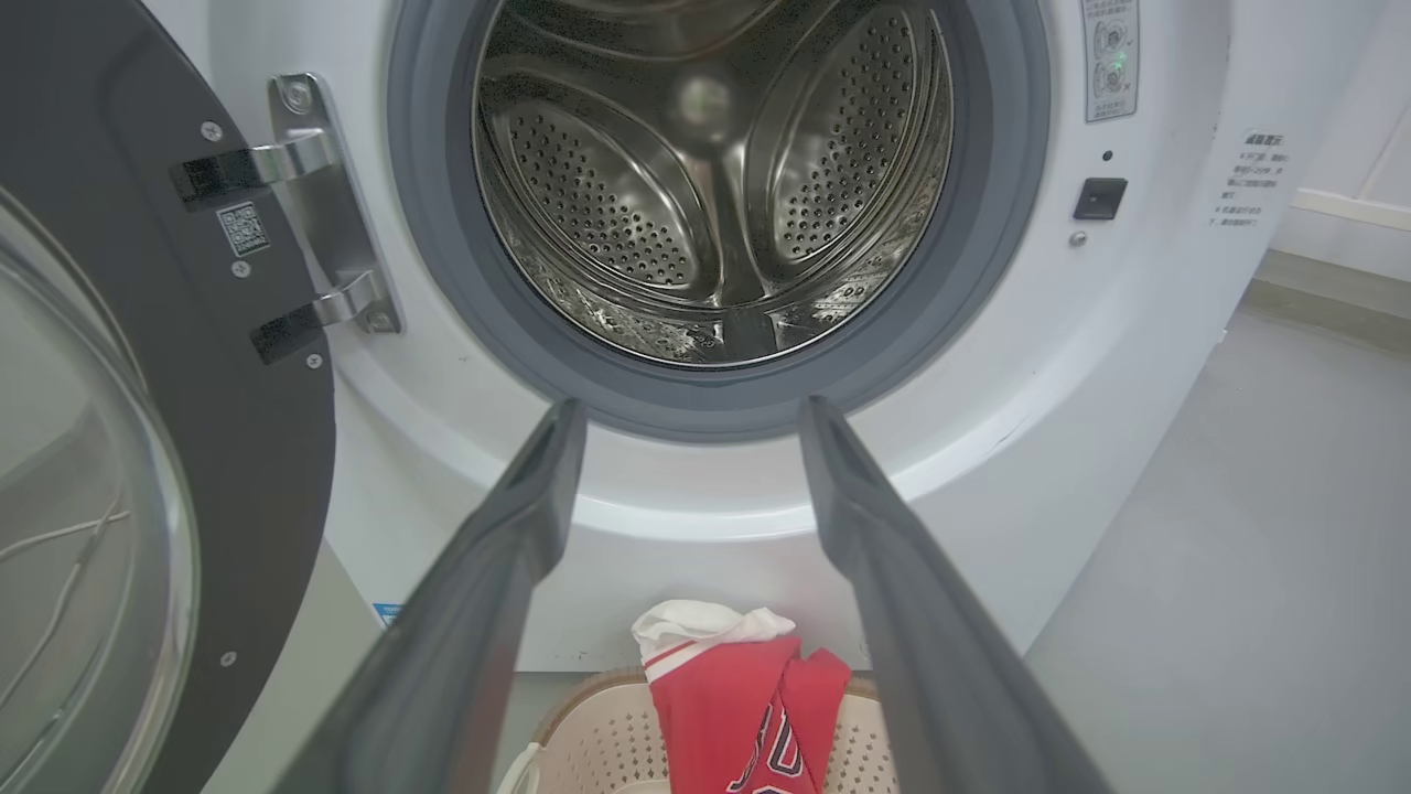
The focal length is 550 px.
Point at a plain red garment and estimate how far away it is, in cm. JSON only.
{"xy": [746, 701], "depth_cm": 38.7}
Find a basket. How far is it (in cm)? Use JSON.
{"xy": [595, 753], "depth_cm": 43.2}
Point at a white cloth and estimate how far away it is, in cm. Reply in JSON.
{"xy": [684, 626], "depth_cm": 41.3}
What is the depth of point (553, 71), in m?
0.587
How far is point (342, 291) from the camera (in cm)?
29.1
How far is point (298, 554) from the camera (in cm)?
29.0
